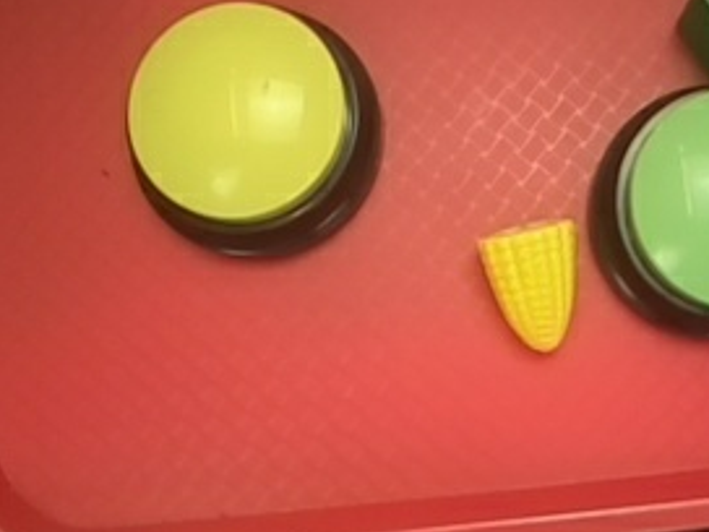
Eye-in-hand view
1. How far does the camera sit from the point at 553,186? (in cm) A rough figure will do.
30 cm
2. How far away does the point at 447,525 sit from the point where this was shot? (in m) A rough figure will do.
0.28 m
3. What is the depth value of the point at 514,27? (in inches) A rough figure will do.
12 in
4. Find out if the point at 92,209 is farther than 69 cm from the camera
no
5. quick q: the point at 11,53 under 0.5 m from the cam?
yes
